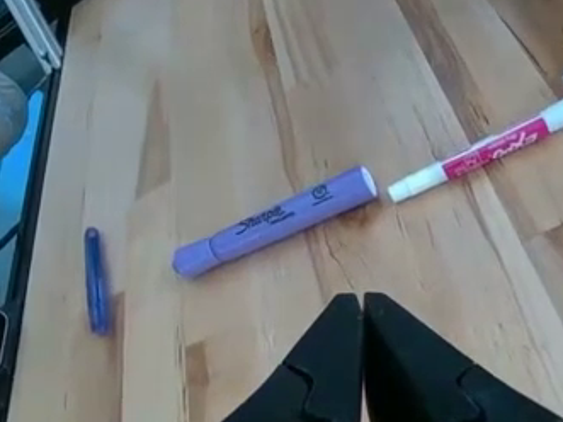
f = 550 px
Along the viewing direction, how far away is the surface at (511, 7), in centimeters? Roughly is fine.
29cm
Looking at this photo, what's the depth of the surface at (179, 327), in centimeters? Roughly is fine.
31cm
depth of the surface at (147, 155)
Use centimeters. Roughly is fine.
41cm
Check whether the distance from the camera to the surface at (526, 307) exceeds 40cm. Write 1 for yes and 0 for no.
0
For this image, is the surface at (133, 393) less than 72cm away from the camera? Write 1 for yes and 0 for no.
1
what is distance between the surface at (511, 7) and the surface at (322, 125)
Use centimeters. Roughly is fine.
12cm
